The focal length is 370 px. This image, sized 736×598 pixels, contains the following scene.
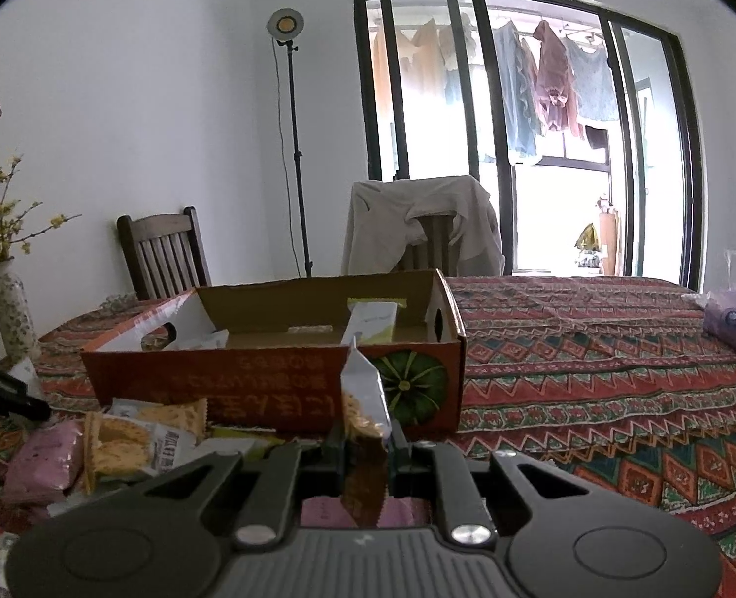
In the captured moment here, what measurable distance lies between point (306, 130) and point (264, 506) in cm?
205.4

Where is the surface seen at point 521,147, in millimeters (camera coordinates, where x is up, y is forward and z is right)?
(1079, 2232, 1055)

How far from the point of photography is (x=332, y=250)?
197.4cm

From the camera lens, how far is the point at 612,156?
3027mm

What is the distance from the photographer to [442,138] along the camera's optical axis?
1986 millimetres

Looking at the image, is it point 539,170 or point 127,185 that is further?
point 539,170

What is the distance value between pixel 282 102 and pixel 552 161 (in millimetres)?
2761

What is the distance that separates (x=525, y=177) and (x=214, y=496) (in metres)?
3.69

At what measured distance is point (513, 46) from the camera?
2.08m

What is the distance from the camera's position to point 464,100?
6.133 ft

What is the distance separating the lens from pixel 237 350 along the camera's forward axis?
0.23 metres

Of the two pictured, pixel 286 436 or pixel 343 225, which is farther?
pixel 343 225

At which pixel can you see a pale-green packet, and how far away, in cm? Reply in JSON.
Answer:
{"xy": [372, 323], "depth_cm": 31.5}

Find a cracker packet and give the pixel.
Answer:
(364, 404)

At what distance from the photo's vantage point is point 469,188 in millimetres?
1141

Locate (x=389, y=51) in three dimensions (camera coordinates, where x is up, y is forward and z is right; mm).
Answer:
(1445, 1774, 124)

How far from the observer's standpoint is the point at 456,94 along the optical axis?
1.96 metres

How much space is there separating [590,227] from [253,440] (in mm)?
4088
